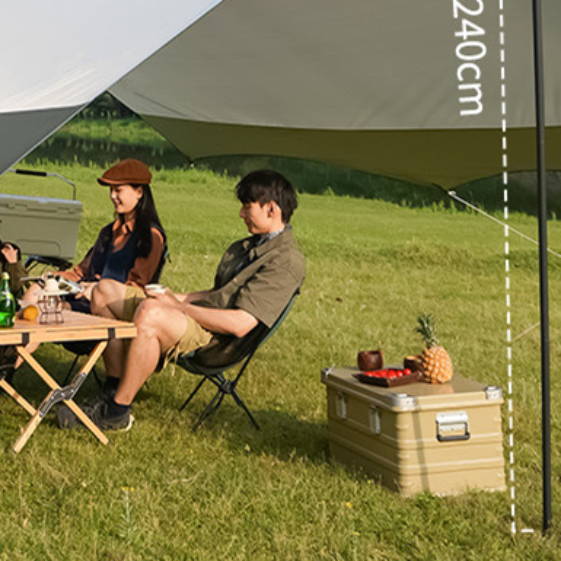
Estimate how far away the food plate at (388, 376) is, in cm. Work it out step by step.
Endpoints: (358, 379), (420, 374)
Real size ~ 20.4 cm
Apparent size = sqrt((420 - 358)**2 + (379 - 374)**2) = 62 px
Focal length ~ 1180 px
Depth = focal length * real size / apparent size = 1180 * 20.4 / 62 = 388.3 cm
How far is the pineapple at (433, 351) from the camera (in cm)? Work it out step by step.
Endpoints: (428, 314), (432, 384)
Real size ~ 22.6 cm
Apparent size = sqrt((432 - 428)**2 + (384 - 314)**2) = 70 px
Depth = focal length * real size / apparent size = 1180 * 22.6 / 70 = 381.0 cm
